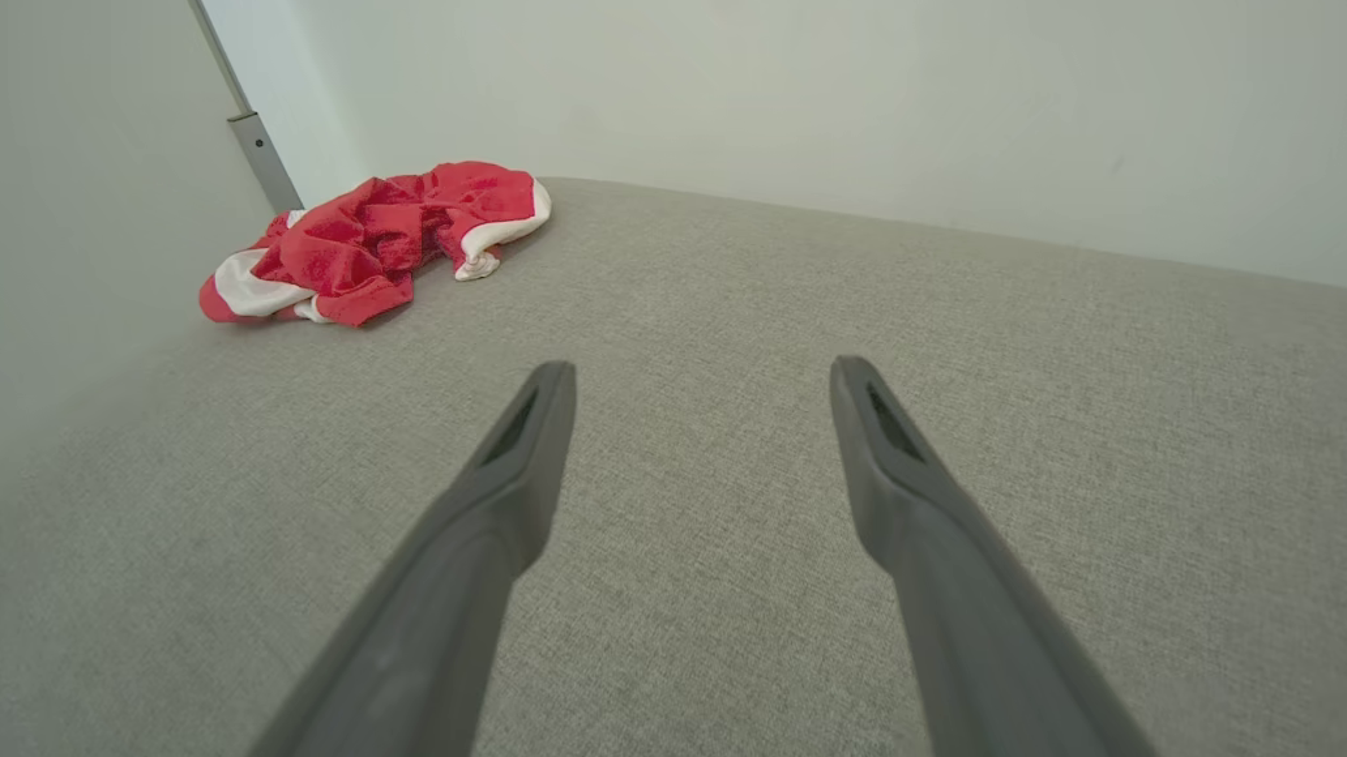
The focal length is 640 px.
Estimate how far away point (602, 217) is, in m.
0.474
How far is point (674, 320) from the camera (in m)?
0.325
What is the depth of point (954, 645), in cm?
6.7
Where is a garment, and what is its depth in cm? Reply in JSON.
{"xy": [341, 251], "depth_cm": 37.2}
